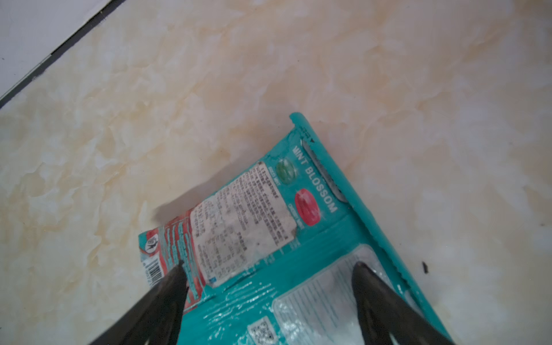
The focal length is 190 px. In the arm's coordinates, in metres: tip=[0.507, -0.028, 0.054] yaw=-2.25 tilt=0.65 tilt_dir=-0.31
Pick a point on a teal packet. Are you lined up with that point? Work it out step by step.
Teal packet: pixel (268, 209)
Where the gripper would land if it went straight down: (272, 264)
Offset right in the picture ≈ -0.003 m
Offset up in the picture ≈ 0.027 m
Picture right, in the arm's axes = (cos(yaw), sin(yaw)) = (cos(-2.25), sin(-2.25)) = (-0.628, -0.778)
Picture up, in the arm's axes = (-sin(yaw), cos(yaw)) = (0.778, -0.628)
Move = offset right × picture right + offset up × picture up = -0.003 × (-0.628, -0.778) + 0.027 × (0.778, -0.628) = (0.023, -0.015) m
Goal = tip + move = (0.507, -0.028) + (0.023, -0.015) = (0.530, -0.043) m
Length of the move = √(0.023² + (-0.015)²) = 0.027 m
Lined up (within 0.02 m)? 0.027 ≥ 0.02, so no
